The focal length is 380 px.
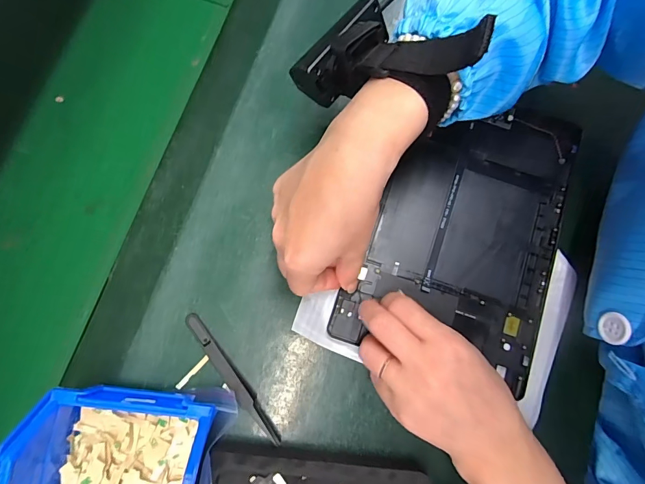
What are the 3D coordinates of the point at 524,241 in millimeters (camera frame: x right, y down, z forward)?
(166, 0, 315)

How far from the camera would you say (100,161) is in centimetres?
33.2

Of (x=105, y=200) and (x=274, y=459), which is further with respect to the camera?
(x=105, y=200)

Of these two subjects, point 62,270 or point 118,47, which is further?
point 118,47

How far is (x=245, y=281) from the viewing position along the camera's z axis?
0.998 feet

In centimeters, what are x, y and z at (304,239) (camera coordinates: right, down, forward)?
(-1.1, -0.1, 23.3)

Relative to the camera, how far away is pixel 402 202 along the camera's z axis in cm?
31.8

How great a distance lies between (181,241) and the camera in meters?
0.307

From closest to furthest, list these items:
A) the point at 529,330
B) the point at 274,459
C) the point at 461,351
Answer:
the point at 461,351 < the point at 274,459 < the point at 529,330

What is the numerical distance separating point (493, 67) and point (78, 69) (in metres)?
0.351

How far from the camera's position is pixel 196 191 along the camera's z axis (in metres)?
0.315

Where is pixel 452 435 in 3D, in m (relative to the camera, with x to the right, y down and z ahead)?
(0.080, 0.118, 0.234)

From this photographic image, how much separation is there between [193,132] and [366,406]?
0.866 feet

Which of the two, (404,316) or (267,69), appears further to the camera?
(267,69)

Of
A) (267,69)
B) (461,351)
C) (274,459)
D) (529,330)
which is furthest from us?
(267,69)

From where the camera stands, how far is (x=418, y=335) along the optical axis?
0.242 meters

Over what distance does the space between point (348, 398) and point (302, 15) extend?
1.112 ft

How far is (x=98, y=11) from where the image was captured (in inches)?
14.42

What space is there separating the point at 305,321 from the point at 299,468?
0.098m

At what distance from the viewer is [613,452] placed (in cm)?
29.5

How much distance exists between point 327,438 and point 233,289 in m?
0.133

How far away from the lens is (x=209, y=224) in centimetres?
31.1

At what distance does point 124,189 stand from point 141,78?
0.103 m
